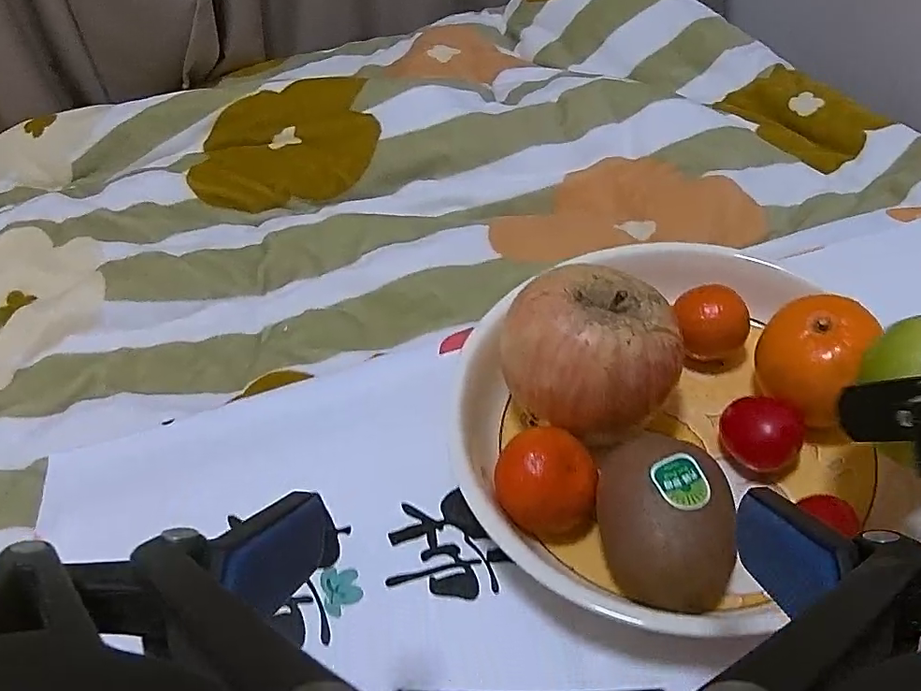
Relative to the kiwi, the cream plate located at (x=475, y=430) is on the left in the image.
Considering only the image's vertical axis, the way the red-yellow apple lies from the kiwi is up.
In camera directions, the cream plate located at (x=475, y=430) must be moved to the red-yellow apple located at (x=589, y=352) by 0.041 m right, 0.031 m up and 0.026 m back.
